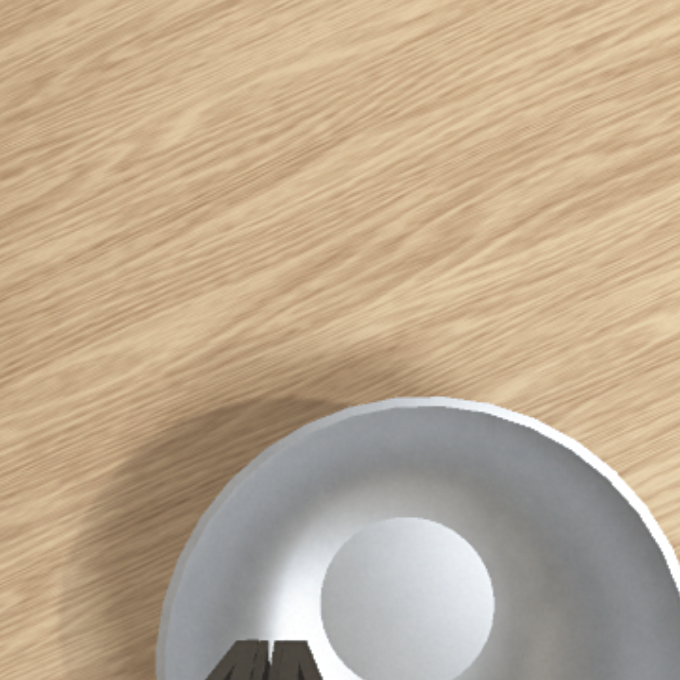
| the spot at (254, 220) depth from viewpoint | 293 mm. |
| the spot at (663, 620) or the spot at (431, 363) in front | The spot at (663, 620). |
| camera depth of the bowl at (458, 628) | 287 mm. |
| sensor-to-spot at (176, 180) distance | 293 mm. |
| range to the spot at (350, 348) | 293 mm. |
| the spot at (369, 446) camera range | 269 mm. |
